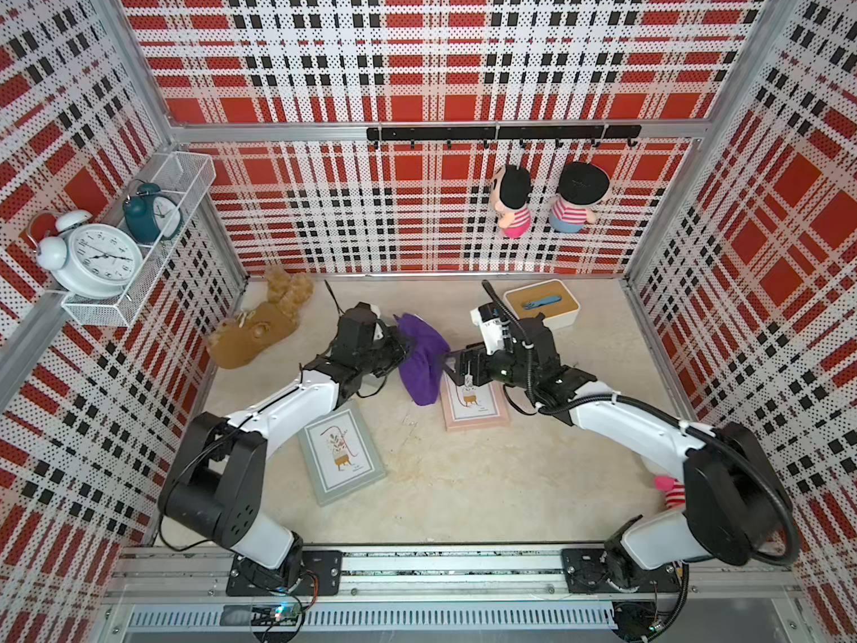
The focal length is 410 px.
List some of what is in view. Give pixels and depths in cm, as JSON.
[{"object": "brown plush toy", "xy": [239, 339], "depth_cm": 98.1}, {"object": "green picture frame", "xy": [341, 462], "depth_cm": 87.4}, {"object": "doll with blue clothes", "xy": [583, 185], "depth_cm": 94.0}, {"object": "black hook rail", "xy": [631, 133], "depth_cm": 90.0}, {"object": "teal alarm clock", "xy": [152, 216], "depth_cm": 72.1}, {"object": "doll with pink clothes", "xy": [511, 193], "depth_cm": 99.3}]
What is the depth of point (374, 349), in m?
0.77
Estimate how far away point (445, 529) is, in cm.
80.4
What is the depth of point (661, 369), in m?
1.06
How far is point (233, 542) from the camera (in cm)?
45.5
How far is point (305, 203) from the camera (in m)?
1.09
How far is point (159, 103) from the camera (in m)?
0.86
